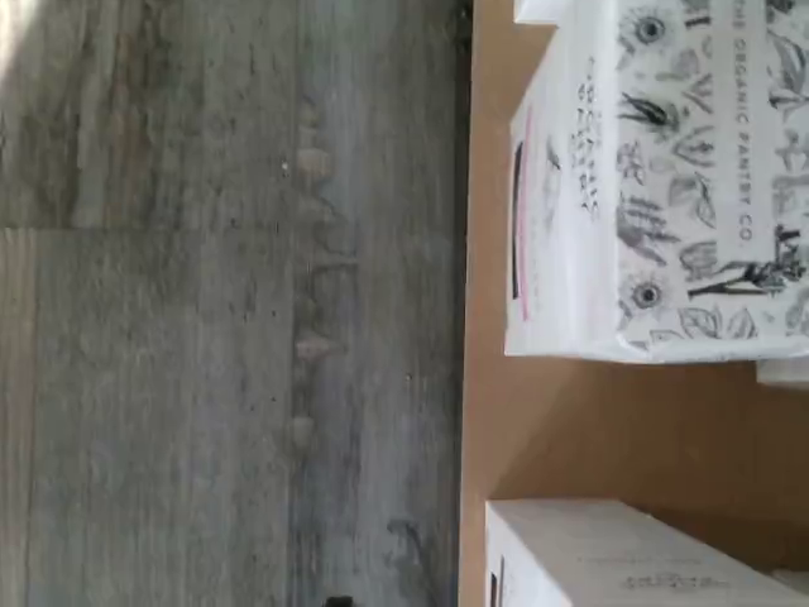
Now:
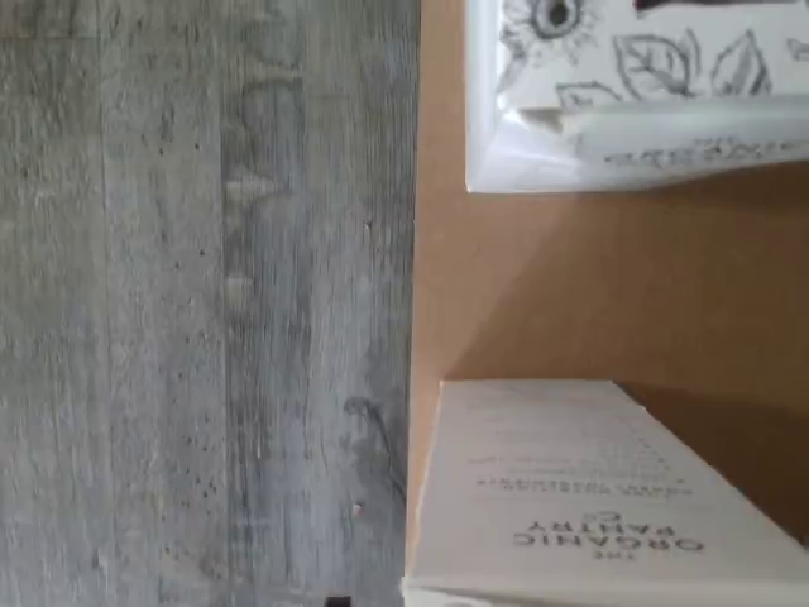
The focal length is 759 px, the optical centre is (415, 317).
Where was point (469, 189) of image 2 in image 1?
[506, 353]
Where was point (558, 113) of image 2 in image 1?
[647, 343]
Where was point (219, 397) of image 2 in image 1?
[281, 520]
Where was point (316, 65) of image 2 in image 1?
[370, 253]
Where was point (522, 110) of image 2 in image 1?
[630, 341]
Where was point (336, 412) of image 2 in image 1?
[380, 532]
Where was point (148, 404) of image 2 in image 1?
[221, 527]
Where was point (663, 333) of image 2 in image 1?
[651, 461]
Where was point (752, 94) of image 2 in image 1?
[749, 338]
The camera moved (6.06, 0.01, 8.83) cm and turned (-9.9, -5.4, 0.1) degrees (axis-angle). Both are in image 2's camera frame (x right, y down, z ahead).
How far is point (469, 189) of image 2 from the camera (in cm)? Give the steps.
In image 1: (506, 353)
Lens distortion: small
With the camera's turn undone = (506, 353) rotated by (9.9, 5.4, -0.1) degrees = (581, 221)
Disparity in x = 581 - 469 = 112 px
Pixels from centre = 581 - 415 = 166 px
Depth = (focal length · move right - pixels from centre · move ahead) / disparity = (759 · 6.06 - 166 · 8.83) / 112 = (4599.54 - 1465.78) / 112 = 3133.76 / 112 = 28.0 cm
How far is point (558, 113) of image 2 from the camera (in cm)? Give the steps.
In image 1: (647, 343)
Lens distortion: small
With the camera's turn undone = (647, 343) rotated by (9.9, 5.4, -0.1) degrees = (730, 209)
Disparity in x = 730 - 558 = 172 px
Pixels from centre = 730 - 415 = 315 px
Depth = (focal length · move right - pixels from centre · move ahead) / disparity = (759 · 6.06 - 315 · 8.83) / 172 = (4599.54 - 2781.45) / 172 = 1818.09 / 172 = 10.6 cm
